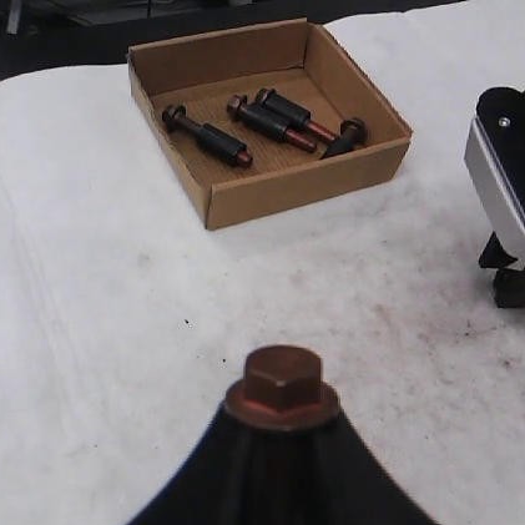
What depth does the camera see the box at x=304, y=182 at? Give it in inches. Answer in a sentence.
Answer:
The distance from the camera to the box at x=304, y=182 is 16.0 inches.
Could you tell me the width of the box at x=304, y=182? Give it in inches. Answer in a sentence.
Answer:
In reality, the box at x=304, y=182 is 6.6 inches wide.
Looking at this photo, what's the depth of the copper-coloured bolt at x=281, y=389? Give it in inches. Answer in a sentence.
Answer:
The depth at the copper-coloured bolt at x=281, y=389 is 4.0 inches.
